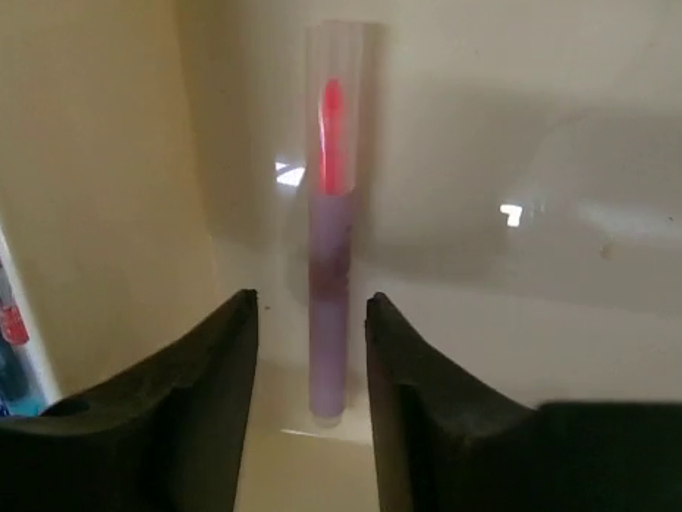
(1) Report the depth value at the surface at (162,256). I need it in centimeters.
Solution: The z-distance from the camera to the surface at (162,256) is 14.1 cm.
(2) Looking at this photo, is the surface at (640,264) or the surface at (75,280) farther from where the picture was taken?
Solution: Comparing the surface at (640,264) with the surface at (75,280), the object at greater depth is the surface at (640,264).
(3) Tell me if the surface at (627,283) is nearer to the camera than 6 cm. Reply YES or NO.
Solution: NO
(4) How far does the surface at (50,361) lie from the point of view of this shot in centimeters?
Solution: From where the picture was taken, the surface at (50,361) is about 10.4 cm away.
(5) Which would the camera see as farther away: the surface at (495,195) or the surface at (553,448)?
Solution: Between the surface at (495,195) and the surface at (553,448), the object deeper in the scene is the surface at (495,195).
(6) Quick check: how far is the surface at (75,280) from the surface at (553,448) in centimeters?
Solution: The distance from the surface at (75,280) to the surface at (553,448) is 9.7 cm.
